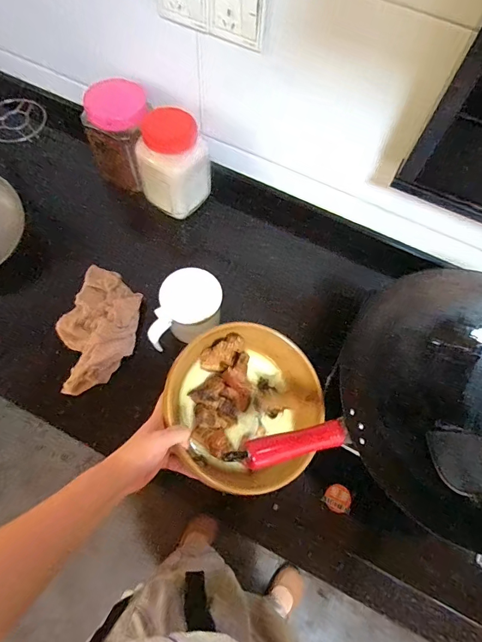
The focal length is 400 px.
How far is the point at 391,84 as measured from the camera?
58.3 cm

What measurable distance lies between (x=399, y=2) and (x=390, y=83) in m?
0.10

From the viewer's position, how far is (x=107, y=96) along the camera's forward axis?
69.4 centimetres

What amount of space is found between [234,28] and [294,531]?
4.336 feet

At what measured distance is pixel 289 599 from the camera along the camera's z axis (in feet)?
3.91

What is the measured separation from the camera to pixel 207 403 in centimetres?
53.8

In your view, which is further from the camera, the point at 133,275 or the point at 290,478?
the point at 133,275

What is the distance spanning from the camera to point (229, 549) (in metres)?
1.26

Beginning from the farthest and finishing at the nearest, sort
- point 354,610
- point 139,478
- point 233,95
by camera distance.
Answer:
point 354,610 → point 233,95 → point 139,478

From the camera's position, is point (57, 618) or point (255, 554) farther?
point (255, 554)

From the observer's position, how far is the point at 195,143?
703 mm

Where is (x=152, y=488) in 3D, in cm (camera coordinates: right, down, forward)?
(-27.8, 52.7, 125.1)

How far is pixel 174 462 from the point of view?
0.53 meters

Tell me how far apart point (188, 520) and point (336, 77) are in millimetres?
1245

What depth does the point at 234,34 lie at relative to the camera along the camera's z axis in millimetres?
564

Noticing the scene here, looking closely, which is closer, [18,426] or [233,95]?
[233,95]

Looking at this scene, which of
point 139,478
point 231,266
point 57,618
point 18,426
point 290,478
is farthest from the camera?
point 18,426

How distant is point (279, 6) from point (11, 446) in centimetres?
160.4

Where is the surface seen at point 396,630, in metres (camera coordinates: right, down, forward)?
(0.475, 0.947, 1.212)

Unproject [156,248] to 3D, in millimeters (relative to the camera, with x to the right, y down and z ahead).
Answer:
(-181, -156, 851)

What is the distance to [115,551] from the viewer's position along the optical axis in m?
1.18

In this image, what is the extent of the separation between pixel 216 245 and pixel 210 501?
875 mm

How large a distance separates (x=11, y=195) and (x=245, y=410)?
56.8cm
